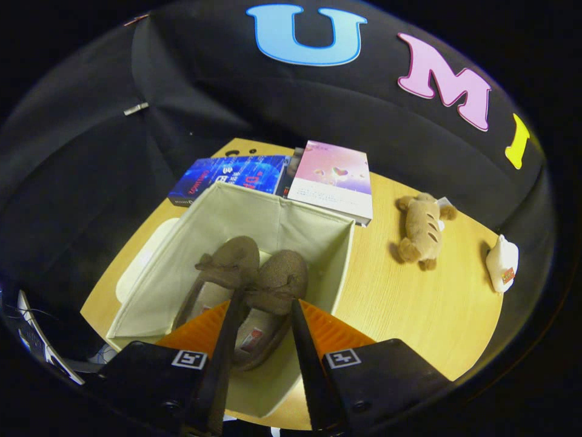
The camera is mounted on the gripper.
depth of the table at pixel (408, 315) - 30 cm
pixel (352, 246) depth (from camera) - 41 cm
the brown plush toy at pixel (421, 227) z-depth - 37 cm
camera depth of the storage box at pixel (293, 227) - 28 cm
